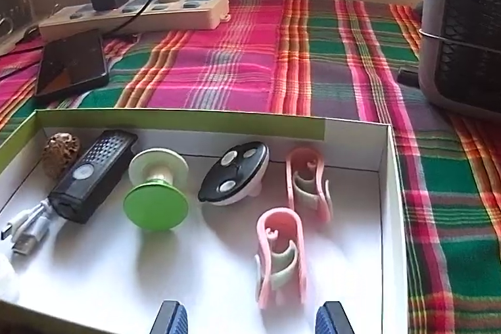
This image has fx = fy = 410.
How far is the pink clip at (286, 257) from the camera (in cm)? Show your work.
Real size ≈ 2.2 cm
Opposite edges: (255, 258), (304, 257)
Size in the image = √((304 - 255)² + (258 - 257)²) = 49 px
Distance = focal length × real size / size in the image = 410 × 2.2 / 49 = 18.4 cm
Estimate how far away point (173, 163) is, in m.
0.22
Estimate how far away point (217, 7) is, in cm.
43.3
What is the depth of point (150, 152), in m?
0.21
